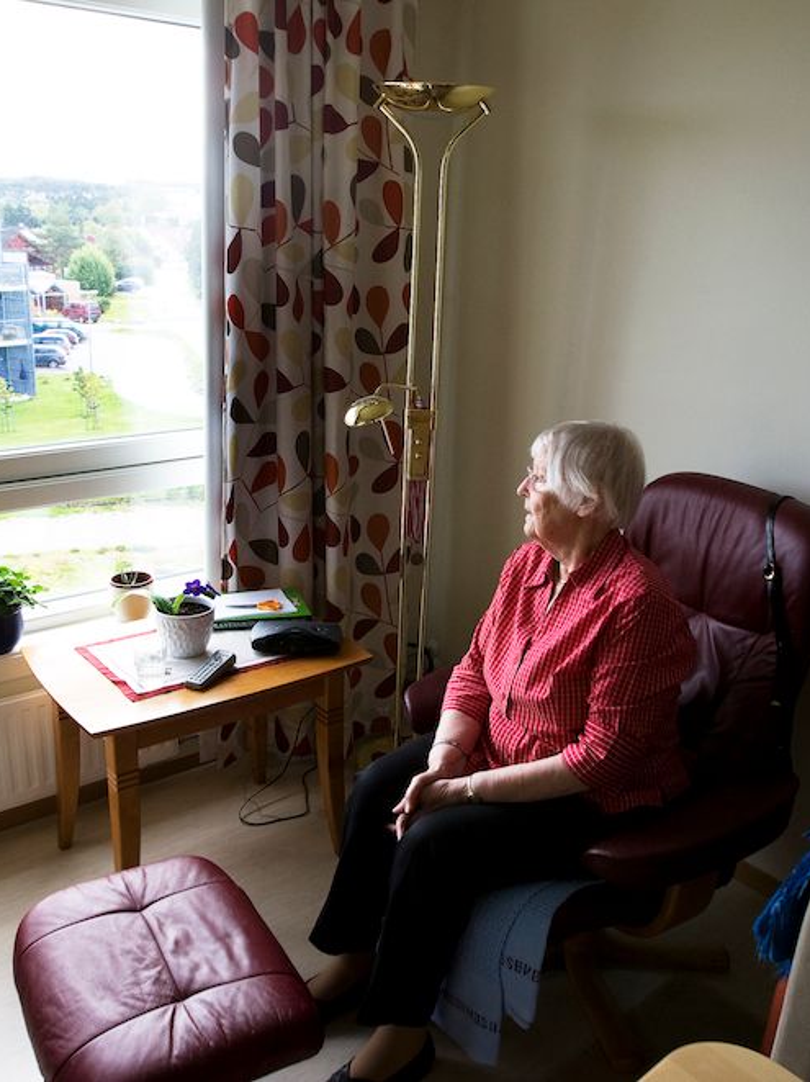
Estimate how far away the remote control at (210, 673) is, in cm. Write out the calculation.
Edges: (232, 652), (195, 690)
Physical size across the view ≈ 12.1 cm
Size in pixels = √((232 - 195)² + (690 - 652)²) = 53 px
Focal length ≈ 960 px
Distance from the camera = focal length · physical size / size in pixels = 960 · 12.1 / 53 = 219.2 cm
